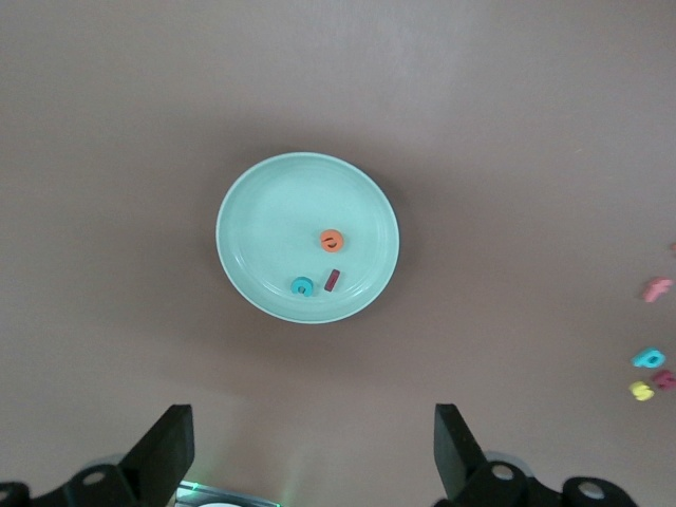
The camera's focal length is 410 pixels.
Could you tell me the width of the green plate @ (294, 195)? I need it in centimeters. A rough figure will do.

20 cm

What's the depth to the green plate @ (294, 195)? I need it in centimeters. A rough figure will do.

45 cm

